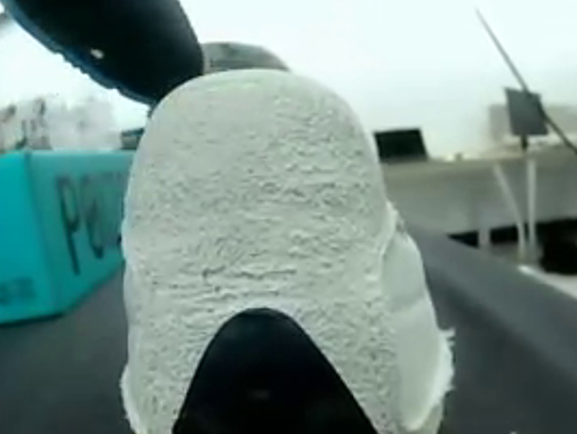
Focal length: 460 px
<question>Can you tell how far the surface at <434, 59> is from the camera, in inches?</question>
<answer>approx. 124.7 inches</answer>
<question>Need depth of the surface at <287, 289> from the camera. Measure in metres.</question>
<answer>approx. 0.069 metres</answer>
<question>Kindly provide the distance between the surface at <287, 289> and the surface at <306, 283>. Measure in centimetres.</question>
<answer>approx. 0.3 centimetres</answer>
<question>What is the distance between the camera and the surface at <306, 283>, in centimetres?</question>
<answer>approx. 6.9 centimetres</answer>
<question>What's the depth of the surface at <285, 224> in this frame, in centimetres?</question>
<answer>approx. 7.1 centimetres</answer>
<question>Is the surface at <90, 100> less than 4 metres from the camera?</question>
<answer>yes</answer>
